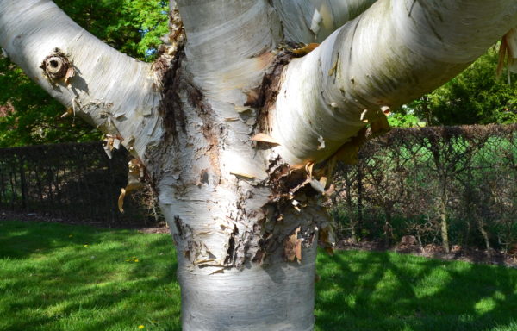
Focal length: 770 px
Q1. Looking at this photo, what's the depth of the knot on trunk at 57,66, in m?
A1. 2.239 meters.

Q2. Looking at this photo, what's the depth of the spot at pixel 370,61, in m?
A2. 1.987 meters.

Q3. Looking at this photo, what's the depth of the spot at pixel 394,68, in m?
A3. 1.976 meters.

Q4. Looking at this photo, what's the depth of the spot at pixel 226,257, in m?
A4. 2.187 meters.

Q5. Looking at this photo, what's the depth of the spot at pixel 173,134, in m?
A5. 2.220 meters.

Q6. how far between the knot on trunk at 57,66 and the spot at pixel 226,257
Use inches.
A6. 28.9 inches.

